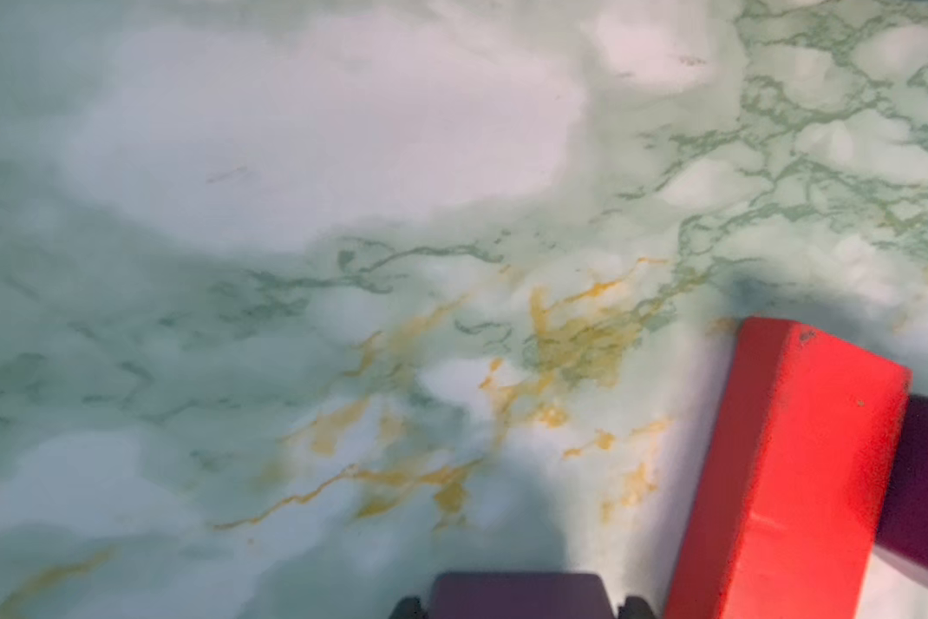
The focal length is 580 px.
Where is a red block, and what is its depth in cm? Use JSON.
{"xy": [780, 535], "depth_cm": 10.5}
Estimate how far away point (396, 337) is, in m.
0.103
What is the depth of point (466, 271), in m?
0.107
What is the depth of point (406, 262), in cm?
10.4
